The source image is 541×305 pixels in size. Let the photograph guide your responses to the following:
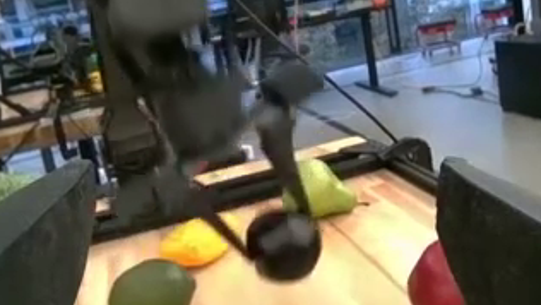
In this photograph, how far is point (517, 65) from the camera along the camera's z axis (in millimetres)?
3547

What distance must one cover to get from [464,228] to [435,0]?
5382 millimetres

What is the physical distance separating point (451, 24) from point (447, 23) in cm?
3.6

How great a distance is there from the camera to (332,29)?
484.2 cm

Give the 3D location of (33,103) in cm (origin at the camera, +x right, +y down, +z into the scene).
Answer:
(-86.8, -17.7, 196.8)

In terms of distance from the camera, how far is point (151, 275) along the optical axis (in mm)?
538

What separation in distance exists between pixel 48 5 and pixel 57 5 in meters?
0.065

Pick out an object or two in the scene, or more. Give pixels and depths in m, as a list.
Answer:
- plum [283, 244]: 0.407 m
- yellow-green pear [322, 189]: 0.706 m

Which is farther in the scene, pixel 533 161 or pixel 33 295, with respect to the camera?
pixel 533 161

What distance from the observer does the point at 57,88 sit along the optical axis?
6.077ft

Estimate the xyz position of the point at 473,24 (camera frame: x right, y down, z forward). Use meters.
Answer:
(1.868, -1.188, 5.218)

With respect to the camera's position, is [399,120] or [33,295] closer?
[33,295]

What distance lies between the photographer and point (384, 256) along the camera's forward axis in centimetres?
61.6

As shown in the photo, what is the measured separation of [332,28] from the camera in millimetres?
4844

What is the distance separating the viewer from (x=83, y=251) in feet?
0.328

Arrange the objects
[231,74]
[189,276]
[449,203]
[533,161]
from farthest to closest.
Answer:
[533,161] → [189,276] → [231,74] → [449,203]

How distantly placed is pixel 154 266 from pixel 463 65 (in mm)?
4756

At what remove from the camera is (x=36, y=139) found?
167.7 centimetres
